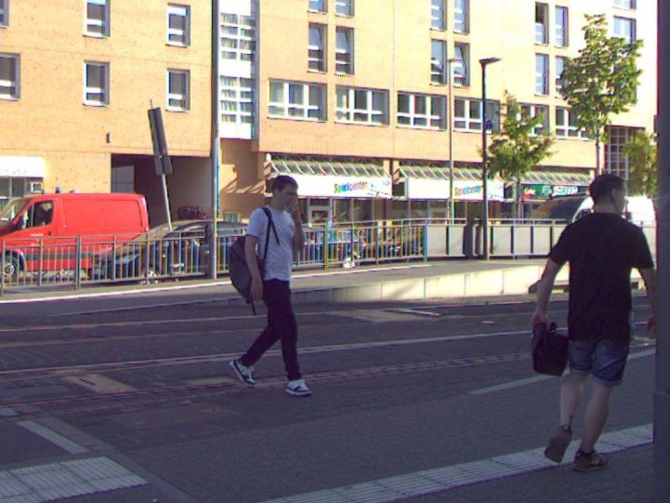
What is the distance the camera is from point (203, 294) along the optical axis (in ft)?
47.4

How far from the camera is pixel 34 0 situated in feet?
115

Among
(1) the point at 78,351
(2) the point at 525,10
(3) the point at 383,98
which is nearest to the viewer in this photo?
(1) the point at 78,351

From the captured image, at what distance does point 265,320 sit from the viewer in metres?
7.53

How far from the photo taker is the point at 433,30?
48306 mm

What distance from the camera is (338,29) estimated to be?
46.9 meters

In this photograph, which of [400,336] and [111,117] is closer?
[400,336]

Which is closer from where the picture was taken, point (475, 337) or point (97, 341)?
point (97, 341)

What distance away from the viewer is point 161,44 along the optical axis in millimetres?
38685

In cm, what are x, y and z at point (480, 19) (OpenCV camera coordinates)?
(775, -1198, 5033)

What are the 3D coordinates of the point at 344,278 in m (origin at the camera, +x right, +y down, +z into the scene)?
(0.14, 0.43, 16.00)

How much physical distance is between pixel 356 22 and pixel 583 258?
4135 cm

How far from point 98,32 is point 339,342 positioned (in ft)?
99.1

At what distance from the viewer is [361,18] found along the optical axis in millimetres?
45402

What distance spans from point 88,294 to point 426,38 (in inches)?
1524

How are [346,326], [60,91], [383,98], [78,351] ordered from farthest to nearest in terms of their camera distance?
[383,98] > [60,91] > [346,326] > [78,351]

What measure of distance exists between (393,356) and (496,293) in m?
7.99

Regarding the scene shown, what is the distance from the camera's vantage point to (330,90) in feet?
145

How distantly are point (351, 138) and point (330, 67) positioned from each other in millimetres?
3542

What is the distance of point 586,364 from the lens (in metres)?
5.36

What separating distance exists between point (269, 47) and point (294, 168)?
218 inches

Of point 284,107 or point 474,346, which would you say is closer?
point 474,346

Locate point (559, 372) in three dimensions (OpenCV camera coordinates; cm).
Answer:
(124, 64, 542)
